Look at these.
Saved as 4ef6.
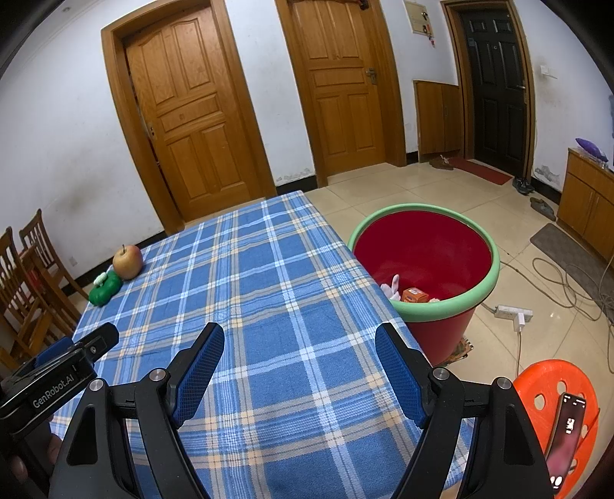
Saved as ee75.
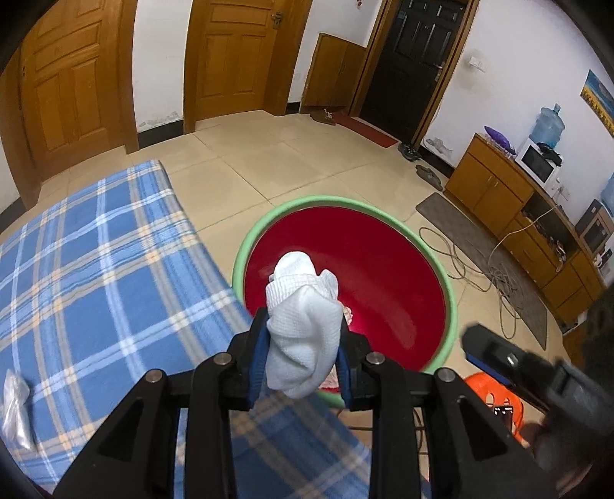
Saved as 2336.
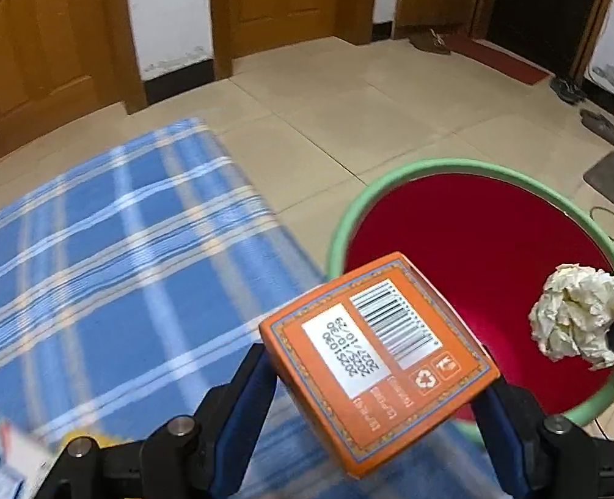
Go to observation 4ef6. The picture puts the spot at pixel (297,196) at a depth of 50.8 cm.
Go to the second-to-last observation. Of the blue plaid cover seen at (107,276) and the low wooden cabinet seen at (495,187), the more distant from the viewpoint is the low wooden cabinet.
